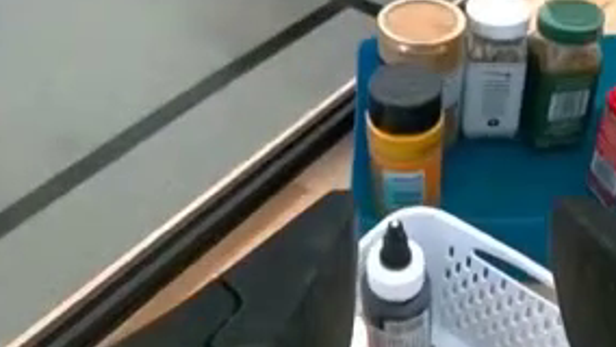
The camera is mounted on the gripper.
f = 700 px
Q: Looking at this photo, what's the depth of the surface at (204, 235)?
A: 0.47 m.
Q: The surface at (361, 24) to the surface at (18, 109), how far?
A: 0.99 m.
Q: In three-dimensional space, how far apart are the surface at (204, 235) and the surface at (66, 276)?
A: 1.18 m.
Q: Estimate the camera's range to the surface at (96, 81).
A: 2.03 m.
Q: Measure the surface at (96, 81) to the surface at (116, 178), straight line.
A: 0.41 m.
Q: If I'm looking through this camera, how far away is the surface at (66, 276)?
A: 1.56 m.
